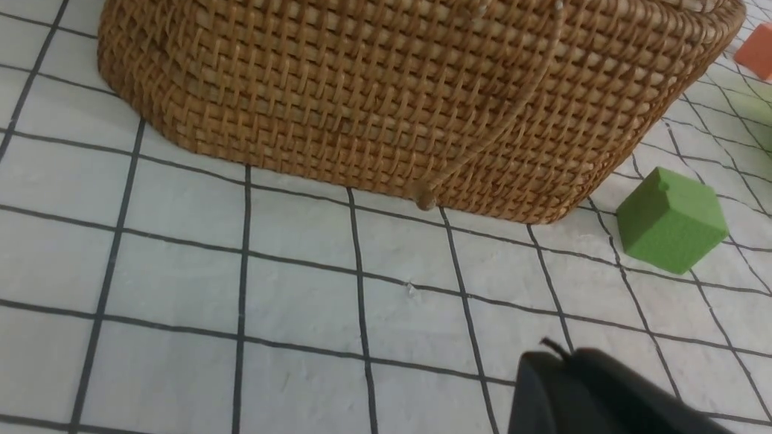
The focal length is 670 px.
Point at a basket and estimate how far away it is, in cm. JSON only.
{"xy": [384, 73], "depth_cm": 25.0}
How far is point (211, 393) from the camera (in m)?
0.22
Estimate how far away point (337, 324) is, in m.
0.26
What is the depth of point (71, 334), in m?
0.22
